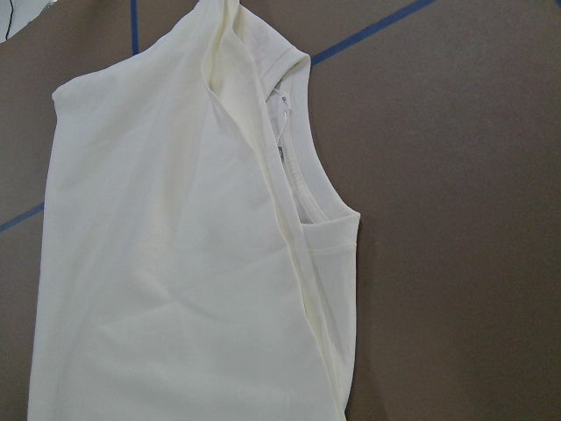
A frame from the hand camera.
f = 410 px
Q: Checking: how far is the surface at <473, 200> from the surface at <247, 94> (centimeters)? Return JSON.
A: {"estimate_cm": 22.9}
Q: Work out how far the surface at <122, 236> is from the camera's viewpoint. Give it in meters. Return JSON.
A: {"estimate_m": 0.407}
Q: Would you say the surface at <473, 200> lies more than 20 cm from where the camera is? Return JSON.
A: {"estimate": true}
